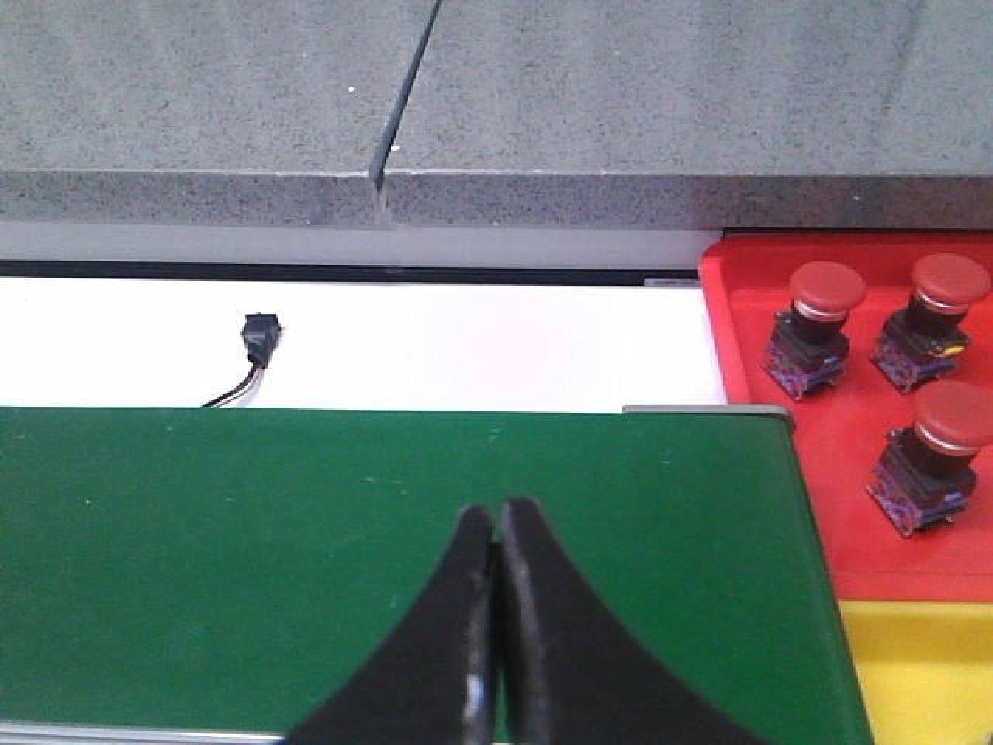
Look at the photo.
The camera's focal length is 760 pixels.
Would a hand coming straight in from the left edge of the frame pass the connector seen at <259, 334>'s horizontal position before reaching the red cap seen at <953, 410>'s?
yes
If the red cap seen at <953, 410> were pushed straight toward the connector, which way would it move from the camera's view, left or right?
left
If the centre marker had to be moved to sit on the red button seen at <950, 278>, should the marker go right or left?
right
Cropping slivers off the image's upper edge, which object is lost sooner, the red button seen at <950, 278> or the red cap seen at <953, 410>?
the red button
